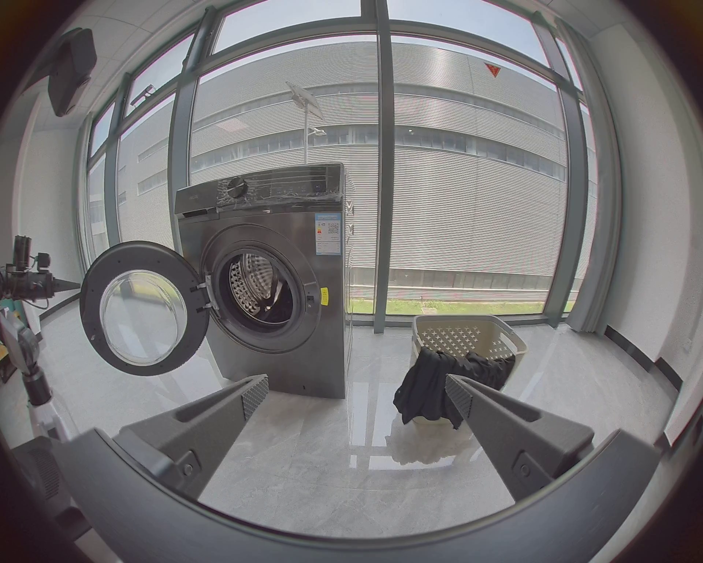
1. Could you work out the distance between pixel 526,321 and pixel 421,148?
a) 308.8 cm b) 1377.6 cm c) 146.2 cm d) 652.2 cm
c
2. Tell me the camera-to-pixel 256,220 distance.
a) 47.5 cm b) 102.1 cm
a
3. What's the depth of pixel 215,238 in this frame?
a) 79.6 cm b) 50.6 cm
b
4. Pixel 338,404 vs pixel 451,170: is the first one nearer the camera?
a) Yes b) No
a
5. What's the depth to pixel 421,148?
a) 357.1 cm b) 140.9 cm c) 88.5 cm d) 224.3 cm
c
